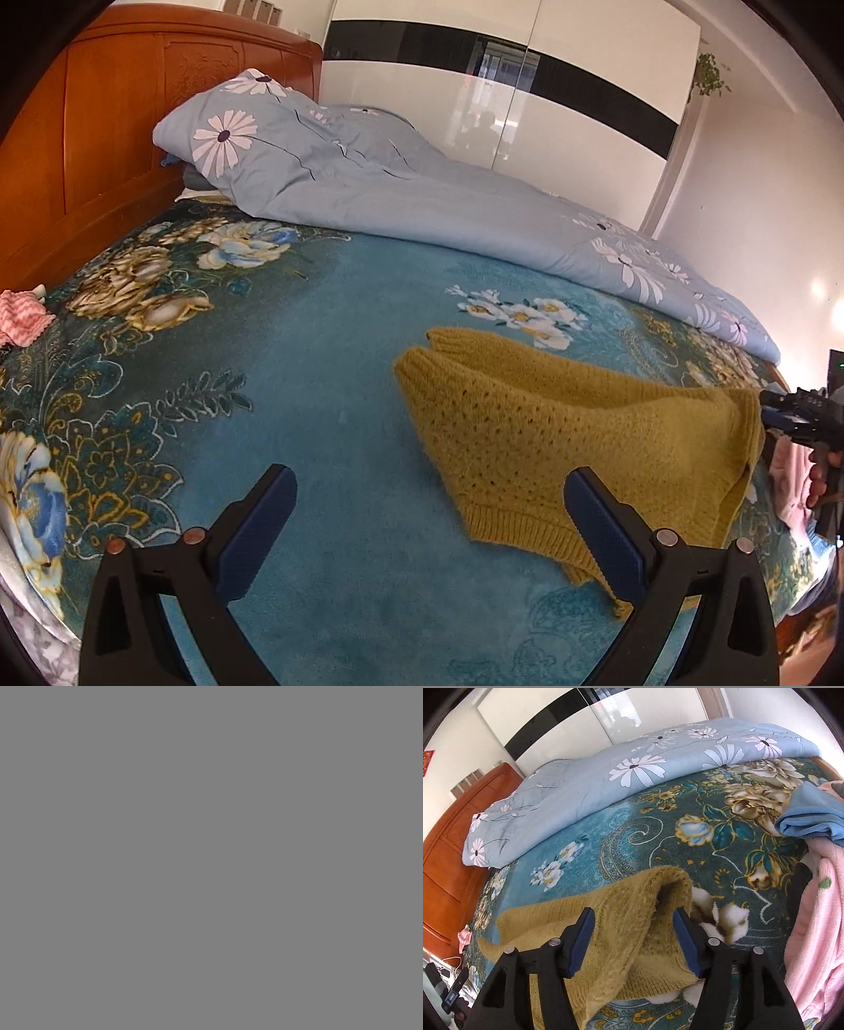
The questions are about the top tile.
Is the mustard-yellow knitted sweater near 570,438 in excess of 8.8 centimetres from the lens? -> Yes.
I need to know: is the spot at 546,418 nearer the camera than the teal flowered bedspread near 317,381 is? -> Yes.
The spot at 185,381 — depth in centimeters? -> ~24.6 centimetres.
